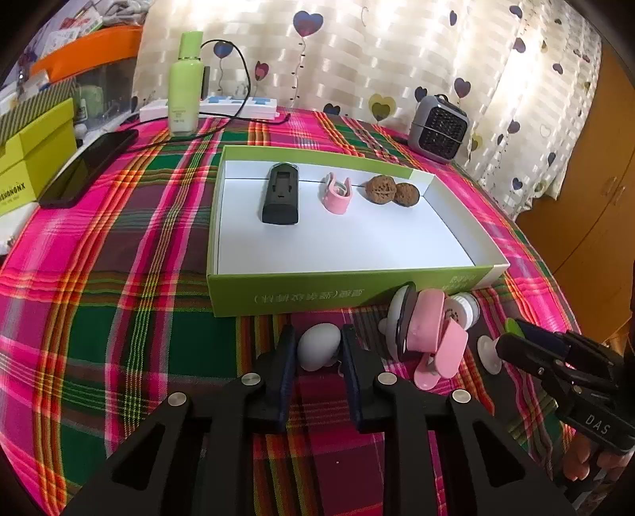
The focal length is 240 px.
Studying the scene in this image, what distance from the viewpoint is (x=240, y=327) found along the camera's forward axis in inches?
4.89

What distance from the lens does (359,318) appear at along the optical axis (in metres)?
0.146

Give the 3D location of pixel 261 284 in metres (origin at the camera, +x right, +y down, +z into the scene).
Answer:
(-0.025, 0.006, 0.108)

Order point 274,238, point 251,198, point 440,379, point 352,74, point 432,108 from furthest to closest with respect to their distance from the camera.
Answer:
1. point 352,74
2. point 432,108
3. point 251,198
4. point 274,238
5. point 440,379

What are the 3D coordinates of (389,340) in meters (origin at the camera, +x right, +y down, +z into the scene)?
(0.039, 0.038, 0.123)

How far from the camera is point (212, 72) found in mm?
371

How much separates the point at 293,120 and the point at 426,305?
0.393 metres

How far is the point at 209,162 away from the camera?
22.0 centimetres

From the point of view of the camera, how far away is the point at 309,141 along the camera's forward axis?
30.5 cm

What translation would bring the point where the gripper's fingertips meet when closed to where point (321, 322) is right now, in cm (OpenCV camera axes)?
(0.3, -0.5, 0.7)

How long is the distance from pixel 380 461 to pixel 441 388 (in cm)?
6.0

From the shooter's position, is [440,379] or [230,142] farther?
[230,142]

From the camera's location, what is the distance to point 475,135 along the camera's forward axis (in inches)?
21.96

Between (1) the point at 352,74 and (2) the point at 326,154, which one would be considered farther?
(1) the point at 352,74

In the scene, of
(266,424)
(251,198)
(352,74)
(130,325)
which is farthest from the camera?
(352,74)

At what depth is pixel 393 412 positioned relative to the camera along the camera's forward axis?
65mm

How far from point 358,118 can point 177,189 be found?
20.12 inches

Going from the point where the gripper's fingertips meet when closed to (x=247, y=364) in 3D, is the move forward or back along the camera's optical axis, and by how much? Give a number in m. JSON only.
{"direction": "back", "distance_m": 0.018}

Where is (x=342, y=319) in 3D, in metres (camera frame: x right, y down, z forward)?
(0.015, 0.029, 0.142)

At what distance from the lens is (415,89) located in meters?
0.451

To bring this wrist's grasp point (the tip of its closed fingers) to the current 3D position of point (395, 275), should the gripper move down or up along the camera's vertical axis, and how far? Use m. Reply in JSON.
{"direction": "up", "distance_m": 0.032}

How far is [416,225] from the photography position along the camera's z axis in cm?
23.1

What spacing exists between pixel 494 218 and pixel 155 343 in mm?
468

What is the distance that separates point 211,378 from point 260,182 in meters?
0.172

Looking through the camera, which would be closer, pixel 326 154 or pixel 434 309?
pixel 434 309

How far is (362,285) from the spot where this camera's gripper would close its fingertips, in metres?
0.036

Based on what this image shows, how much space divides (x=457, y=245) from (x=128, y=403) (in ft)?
0.981
